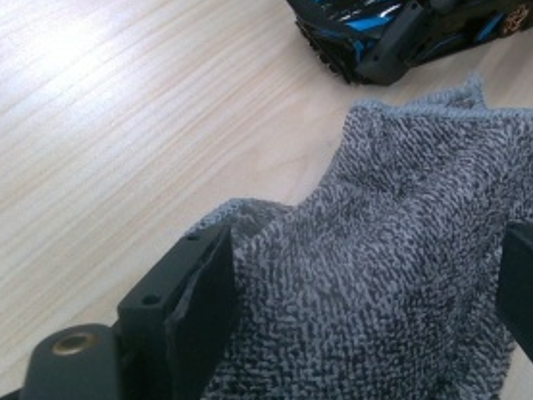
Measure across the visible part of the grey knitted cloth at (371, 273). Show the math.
True size: about 8.8 cm
Edge pixels: (234, 202), (510, 346)
Size in the image = sqrt((510 - 234)^2 + (346 - 202)^2) = 311 px
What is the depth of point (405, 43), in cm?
19.1
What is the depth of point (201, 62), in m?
0.22
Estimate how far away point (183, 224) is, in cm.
17.1
